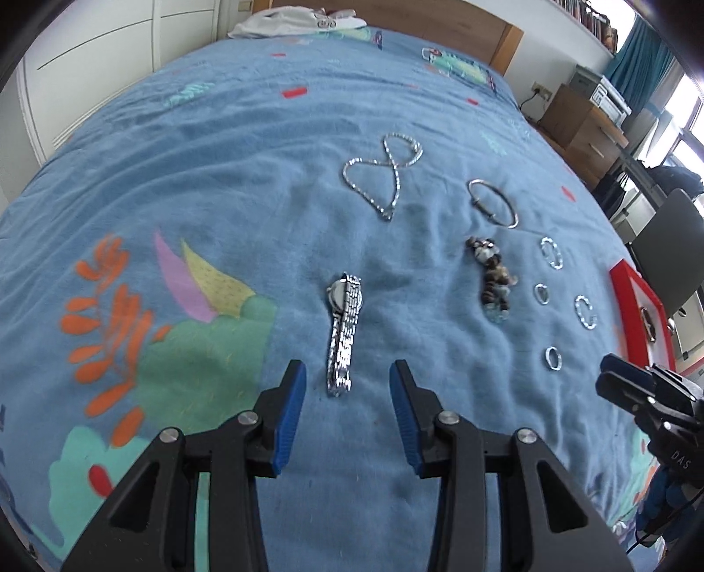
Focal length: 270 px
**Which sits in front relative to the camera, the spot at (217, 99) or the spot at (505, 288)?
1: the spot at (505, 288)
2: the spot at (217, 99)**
1: the spot at (505, 288)

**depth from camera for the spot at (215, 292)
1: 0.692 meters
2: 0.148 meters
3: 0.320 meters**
2: 0.148 meters

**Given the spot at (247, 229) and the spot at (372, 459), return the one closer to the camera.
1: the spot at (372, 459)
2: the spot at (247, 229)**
1: the spot at (372, 459)

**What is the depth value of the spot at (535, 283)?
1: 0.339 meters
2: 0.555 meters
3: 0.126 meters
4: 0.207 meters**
4: 0.207 meters

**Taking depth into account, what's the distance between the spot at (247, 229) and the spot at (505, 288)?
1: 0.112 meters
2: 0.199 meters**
2: 0.199 meters

